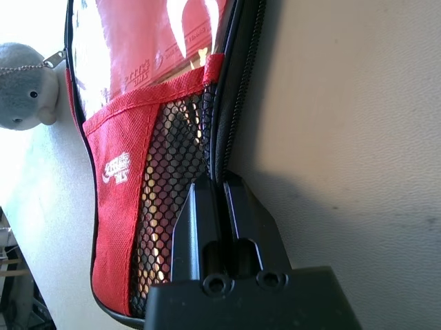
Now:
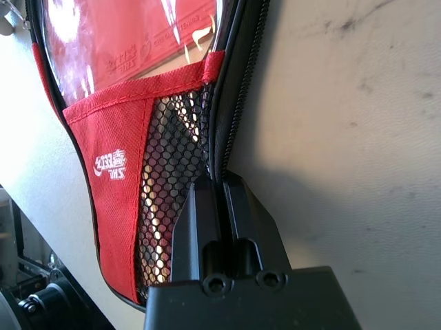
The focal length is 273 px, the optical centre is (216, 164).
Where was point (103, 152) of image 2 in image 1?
[111, 157]
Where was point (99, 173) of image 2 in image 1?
[107, 179]
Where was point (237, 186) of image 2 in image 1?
on the gripper
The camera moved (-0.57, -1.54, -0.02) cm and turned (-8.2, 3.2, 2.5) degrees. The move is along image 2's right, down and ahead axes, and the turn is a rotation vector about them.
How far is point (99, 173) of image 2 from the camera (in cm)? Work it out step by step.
In image 1: (107, 179)
Lens distortion: small
Without the rotation = (107, 179) rotated by (8.2, -3.2, -2.5) degrees = (89, 145)
Disparity in y = 145 - 173 = -28 px
Pixels from centre = 145 - 164 = -19 px
Depth = (focal length · move down - pixels from centre · move ahead) / disparity = (273 · (-1.54) - (-19) · (-0.02)) / (-28) = (-420.42 - 0.38) / (-28) = -420.8 / (-28) = 15.0 cm
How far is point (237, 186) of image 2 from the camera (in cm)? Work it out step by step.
In image 1: it moves with the camera, so can't triangulate
Depth ≈ 10.8 cm
